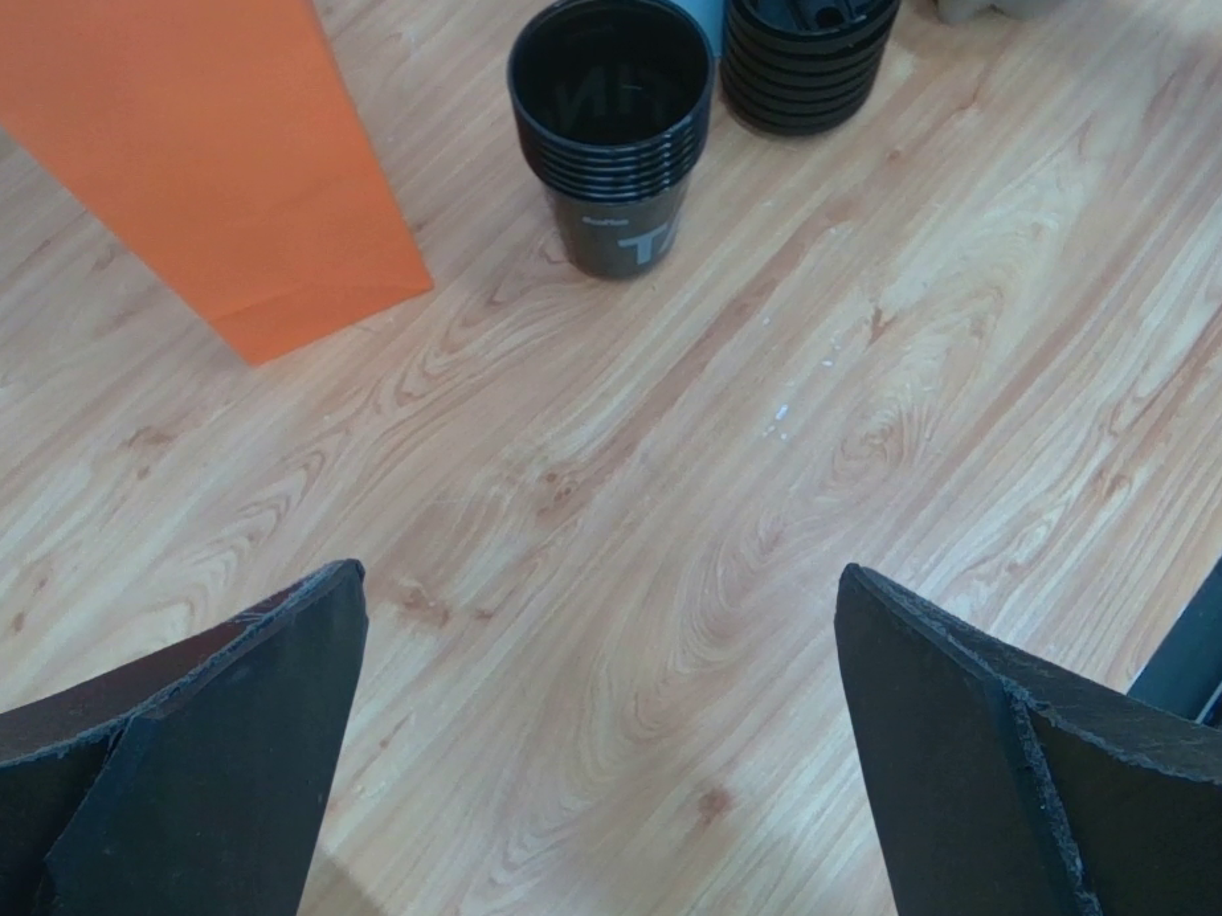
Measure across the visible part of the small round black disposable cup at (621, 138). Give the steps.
Actual size: about 8.3 cm
Edge pixels: (519, 138), (706, 138)
Apparent size = 706 - 519 = 187 px
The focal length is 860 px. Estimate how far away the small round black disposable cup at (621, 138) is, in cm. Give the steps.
Distance from the camera = focal length * actual size / apparent size = 860 * 8.3 / 187 = 38.2 cm
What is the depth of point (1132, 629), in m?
0.41
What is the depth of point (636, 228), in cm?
42.4
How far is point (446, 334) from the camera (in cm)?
47.8
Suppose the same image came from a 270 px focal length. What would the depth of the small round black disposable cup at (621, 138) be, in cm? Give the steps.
Distance from the camera = focal length * actual size / apparent size = 270 * 8.3 / 187 = 12.0 cm
